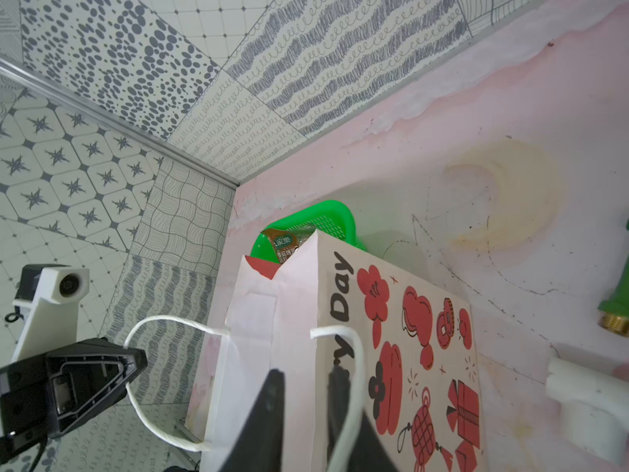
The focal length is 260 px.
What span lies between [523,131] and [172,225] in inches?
34.56

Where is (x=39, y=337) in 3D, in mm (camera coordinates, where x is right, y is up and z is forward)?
(-255, -87, 233)

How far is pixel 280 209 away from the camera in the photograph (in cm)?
71.4

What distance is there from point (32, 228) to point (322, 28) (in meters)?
0.772

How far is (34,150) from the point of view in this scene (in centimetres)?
61.4

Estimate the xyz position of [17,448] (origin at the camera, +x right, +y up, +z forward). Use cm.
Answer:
(-23.4, -15.6, 20.0)

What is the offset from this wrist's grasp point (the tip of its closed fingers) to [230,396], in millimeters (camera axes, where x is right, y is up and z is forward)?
(-62, -67, 107)

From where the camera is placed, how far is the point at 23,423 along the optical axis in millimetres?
206

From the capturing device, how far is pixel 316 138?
0.713 metres

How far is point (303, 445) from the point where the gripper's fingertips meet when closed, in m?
0.057

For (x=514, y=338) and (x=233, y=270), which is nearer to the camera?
(x=514, y=338)

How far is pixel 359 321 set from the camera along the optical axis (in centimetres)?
18.0

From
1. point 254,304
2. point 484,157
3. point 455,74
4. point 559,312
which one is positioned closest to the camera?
point 254,304

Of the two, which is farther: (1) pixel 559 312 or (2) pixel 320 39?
(2) pixel 320 39

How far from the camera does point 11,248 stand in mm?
563

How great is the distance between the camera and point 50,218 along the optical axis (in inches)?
24.32

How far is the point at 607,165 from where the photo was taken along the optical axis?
11.51 inches

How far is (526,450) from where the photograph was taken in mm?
270

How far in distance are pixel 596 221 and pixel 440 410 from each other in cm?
24.2

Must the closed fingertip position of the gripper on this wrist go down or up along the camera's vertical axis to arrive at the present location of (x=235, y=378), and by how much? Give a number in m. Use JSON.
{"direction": "down", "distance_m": 0.054}

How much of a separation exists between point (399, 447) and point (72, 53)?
0.893m

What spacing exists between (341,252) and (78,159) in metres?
0.847

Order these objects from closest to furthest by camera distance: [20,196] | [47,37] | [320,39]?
[320,39] < [47,37] < [20,196]

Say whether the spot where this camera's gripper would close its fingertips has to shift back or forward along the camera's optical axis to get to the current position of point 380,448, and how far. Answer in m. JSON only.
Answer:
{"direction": "back", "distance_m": 0.033}

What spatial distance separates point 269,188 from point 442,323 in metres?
0.619

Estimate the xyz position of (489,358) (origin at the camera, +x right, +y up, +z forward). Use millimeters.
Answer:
(197, -129, 311)

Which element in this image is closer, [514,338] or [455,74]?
[514,338]
